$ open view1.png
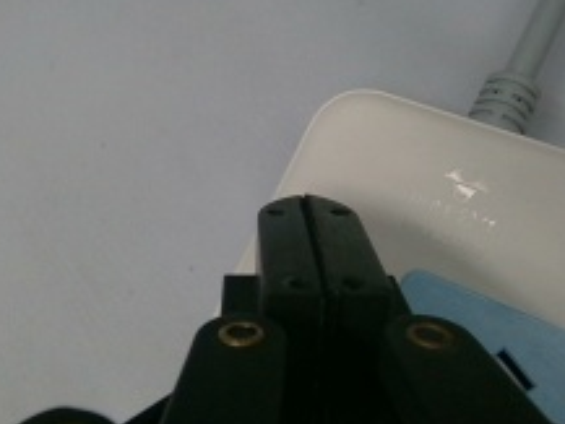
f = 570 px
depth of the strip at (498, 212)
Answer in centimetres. 11.0 centimetres
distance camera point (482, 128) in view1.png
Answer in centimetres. 11.5 centimetres
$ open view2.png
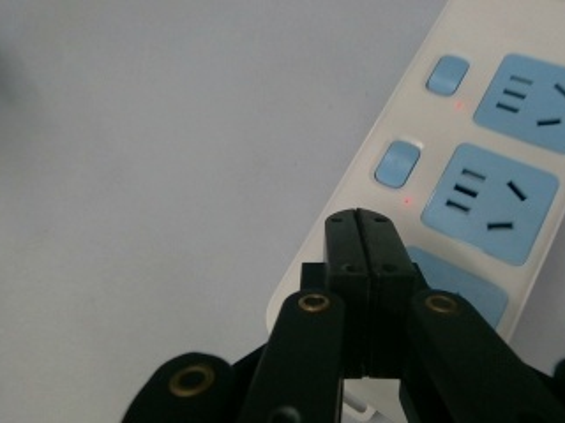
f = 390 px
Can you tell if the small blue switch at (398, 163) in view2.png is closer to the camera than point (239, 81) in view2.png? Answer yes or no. yes
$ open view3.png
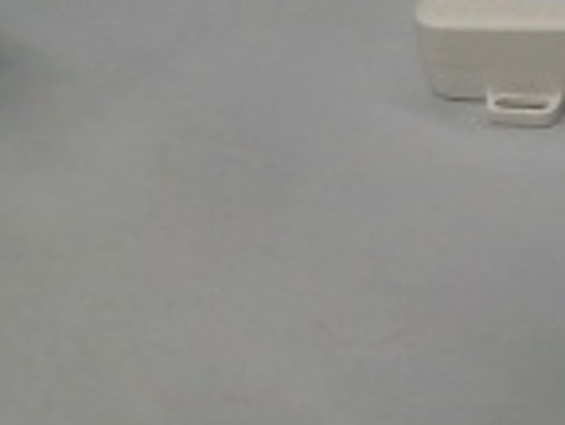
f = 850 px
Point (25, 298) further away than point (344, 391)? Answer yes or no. yes
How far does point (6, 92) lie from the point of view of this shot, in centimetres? 37.3 centimetres
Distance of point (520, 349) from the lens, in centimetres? 20.1 centimetres
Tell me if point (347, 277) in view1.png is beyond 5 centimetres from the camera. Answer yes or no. yes
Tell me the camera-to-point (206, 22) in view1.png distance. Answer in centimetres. 17.2 centimetres
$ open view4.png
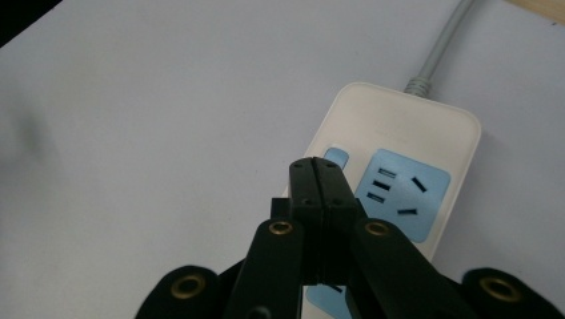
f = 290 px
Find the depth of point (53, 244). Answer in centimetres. 21.2 centimetres
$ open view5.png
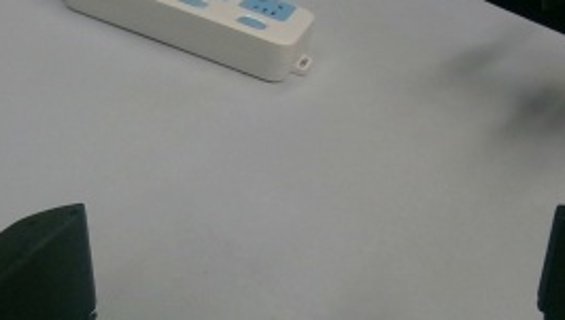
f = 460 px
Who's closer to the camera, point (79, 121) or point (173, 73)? point (79, 121)
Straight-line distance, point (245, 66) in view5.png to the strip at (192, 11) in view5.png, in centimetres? 4.8 centimetres
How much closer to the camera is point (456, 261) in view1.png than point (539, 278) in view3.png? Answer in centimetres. 10.4 centimetres
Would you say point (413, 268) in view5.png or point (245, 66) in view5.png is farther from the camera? point (245, 66) in view5.png
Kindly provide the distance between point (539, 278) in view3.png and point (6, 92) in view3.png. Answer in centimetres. 25.4 centimetres
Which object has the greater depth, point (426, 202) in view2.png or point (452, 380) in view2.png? point (426, 202) in view2.png
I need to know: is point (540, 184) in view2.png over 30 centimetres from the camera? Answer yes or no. no
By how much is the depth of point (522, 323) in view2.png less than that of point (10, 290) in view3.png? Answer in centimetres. 14.6 centimetres
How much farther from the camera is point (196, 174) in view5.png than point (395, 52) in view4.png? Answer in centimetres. 4.1 centimetres
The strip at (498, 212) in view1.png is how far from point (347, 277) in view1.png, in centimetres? 4.6 centimetres
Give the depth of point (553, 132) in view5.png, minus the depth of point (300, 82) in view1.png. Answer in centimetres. 18.8 centimetres
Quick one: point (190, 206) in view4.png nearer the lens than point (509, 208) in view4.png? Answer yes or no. no
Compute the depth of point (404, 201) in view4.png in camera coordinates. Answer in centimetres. 12.6 centimetres
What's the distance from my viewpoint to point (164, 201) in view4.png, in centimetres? 19.7 centimetres
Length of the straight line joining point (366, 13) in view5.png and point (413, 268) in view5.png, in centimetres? 29.3 centimetres
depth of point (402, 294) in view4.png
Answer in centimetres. 5.1 centimetres
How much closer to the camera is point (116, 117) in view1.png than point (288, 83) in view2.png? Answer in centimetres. 2.7 centimetres
